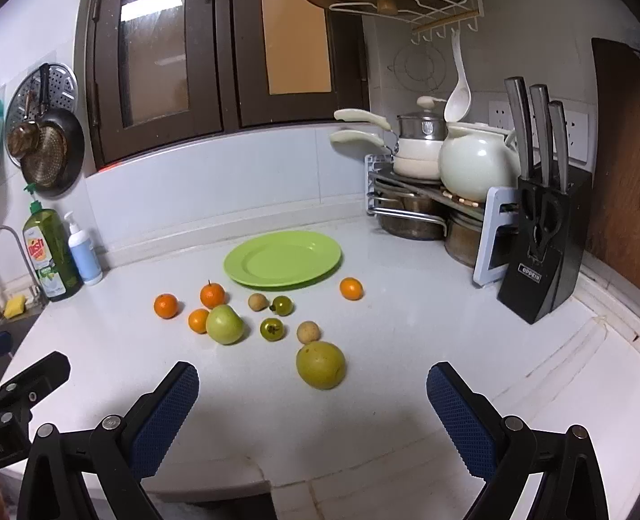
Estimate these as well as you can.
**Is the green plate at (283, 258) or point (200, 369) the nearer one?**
Point (200, 369).

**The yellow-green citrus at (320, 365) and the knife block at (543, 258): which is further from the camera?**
The knife block.

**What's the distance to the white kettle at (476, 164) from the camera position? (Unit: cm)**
35.8 cm.

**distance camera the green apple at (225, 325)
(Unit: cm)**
31.3 cm.

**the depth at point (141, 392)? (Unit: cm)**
25.2 cm.

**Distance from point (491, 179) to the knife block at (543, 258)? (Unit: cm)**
14.3 cm.

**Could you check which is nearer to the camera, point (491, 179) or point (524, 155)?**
Point (524, 155).

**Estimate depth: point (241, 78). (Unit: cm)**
56.2 cm.

